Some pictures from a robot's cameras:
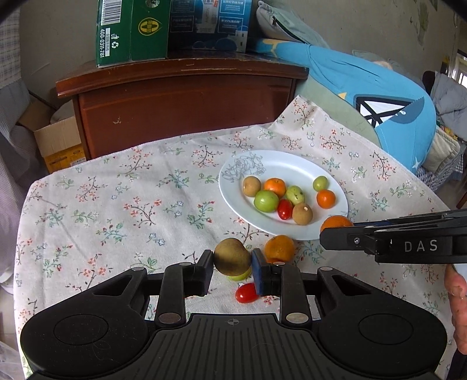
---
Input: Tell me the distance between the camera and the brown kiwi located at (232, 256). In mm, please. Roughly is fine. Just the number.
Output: 141
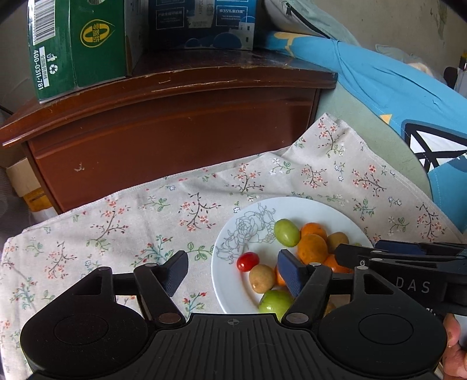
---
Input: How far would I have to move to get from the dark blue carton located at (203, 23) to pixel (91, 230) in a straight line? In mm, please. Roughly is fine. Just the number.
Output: 437
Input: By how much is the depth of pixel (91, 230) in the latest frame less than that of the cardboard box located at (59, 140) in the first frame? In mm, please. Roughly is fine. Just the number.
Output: 119
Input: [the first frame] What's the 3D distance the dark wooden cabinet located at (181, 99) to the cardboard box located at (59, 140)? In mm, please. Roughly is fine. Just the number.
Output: 306
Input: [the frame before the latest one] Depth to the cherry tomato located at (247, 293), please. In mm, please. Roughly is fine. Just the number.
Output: 194
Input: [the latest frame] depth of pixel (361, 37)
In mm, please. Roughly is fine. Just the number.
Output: 596
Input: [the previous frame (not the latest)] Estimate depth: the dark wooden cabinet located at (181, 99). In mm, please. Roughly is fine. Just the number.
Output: 348
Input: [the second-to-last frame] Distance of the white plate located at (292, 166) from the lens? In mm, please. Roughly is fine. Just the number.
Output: 378
